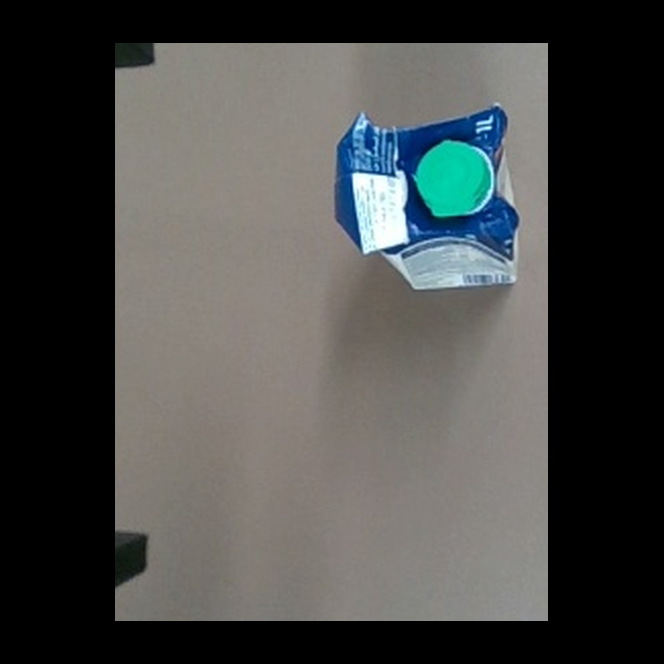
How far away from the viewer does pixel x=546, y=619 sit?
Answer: around 20.3 inches
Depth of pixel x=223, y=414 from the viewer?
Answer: around 22.6 inches
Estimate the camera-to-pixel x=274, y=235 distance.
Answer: around 22.4 inches
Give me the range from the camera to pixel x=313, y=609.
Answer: around 21.8 inches
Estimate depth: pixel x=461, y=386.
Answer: around 21.0 inches
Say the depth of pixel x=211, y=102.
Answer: around 22.9 inches
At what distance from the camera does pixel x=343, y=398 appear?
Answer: around 21.8 inches
